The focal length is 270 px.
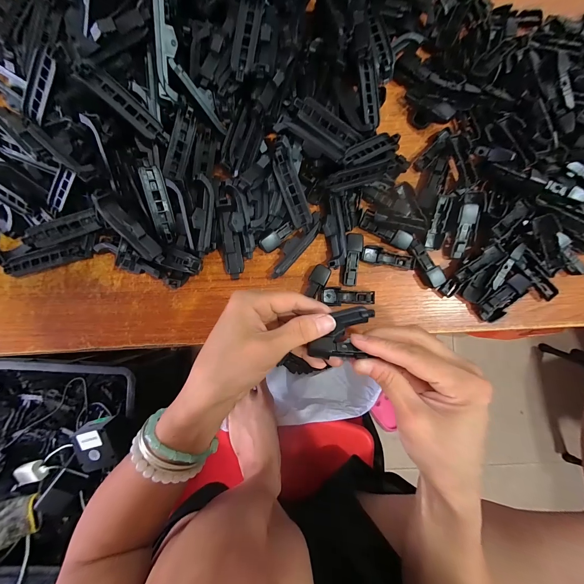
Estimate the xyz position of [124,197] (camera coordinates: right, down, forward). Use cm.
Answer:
(-15.8, -8.9, 25.1)

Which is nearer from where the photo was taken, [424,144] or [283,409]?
[424,144]

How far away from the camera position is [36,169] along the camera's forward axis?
25.5cm

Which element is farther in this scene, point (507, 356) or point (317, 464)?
point (507, 356)

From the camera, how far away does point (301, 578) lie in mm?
194

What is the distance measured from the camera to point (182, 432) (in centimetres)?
19.3

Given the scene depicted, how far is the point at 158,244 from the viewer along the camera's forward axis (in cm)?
25.1

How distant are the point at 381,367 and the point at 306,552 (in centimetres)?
18.3

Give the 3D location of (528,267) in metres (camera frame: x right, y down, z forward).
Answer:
(0.232, -0.024, 0.260)

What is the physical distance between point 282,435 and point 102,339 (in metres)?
0.322

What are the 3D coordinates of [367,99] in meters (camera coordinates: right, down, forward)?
(0.073, -0.186, 0.256)

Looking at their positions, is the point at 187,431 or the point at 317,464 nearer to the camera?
the point at 187,431

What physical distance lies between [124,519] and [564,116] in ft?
1.730

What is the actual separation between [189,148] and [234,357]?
0.201 meters

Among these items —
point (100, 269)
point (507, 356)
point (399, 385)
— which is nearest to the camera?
point (399, 385)

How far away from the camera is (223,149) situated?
0.842 ft

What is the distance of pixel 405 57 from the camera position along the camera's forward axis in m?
0.269

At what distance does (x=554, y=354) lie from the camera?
80.3cm

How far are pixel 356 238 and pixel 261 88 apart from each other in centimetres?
15.8

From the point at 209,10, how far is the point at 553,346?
3.621 feet

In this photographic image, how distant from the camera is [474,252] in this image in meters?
0.257

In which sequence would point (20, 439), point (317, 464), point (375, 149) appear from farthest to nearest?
point (20, 439) > point (317, 464) > point (375, 149)

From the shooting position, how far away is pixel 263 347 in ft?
0.576
